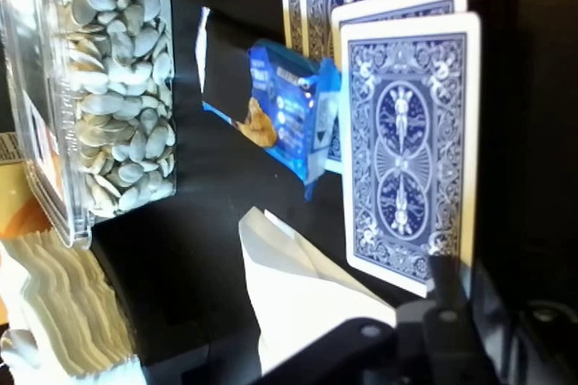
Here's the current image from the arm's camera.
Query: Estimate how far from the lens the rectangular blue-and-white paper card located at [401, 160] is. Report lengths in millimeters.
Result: ~190 millimeters.
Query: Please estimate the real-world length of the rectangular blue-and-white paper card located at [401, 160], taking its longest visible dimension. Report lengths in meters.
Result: ~0.094 meters.
